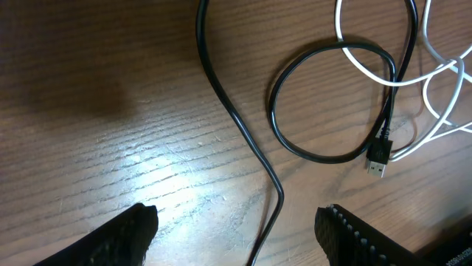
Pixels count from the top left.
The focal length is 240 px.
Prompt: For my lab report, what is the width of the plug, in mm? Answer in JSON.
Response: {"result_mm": 19}

